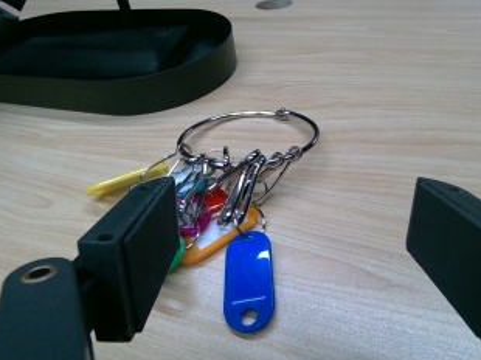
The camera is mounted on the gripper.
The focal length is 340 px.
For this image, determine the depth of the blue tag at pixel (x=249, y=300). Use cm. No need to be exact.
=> 14 cm
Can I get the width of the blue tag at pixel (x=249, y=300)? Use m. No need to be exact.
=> 0.02 m
